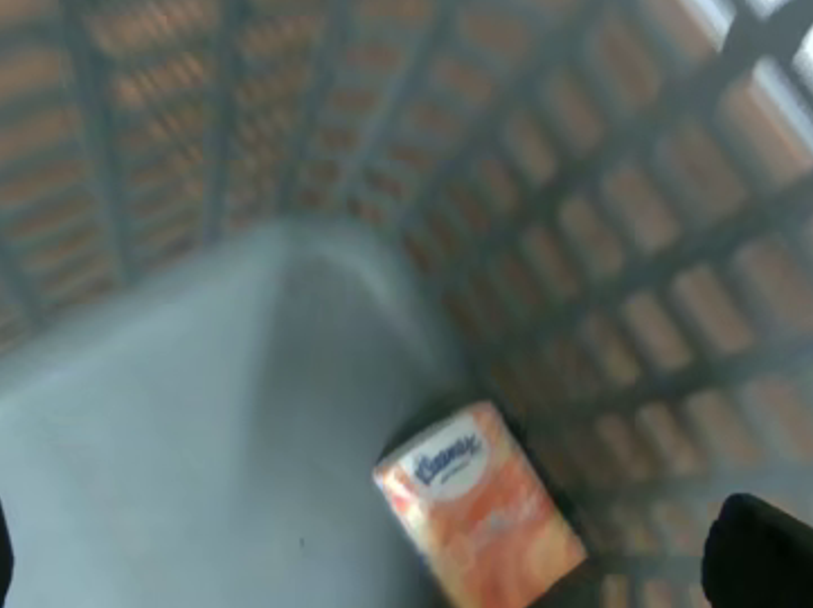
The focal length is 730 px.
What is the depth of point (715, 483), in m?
0.229
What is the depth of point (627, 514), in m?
0.273
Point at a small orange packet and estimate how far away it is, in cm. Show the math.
Pixel: (489, 532)
Edge pixels: (424, 430), (532, 599)
Size in the image = √((532 − 424)² + (599 − 430)²) = 201 px
Physical size ≈ 7.7 cm
Depth = focal length × physical size ÷ size in the image = 730 × 7.7 ÷ 201 = 28.0 cm
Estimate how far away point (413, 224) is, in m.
0.299
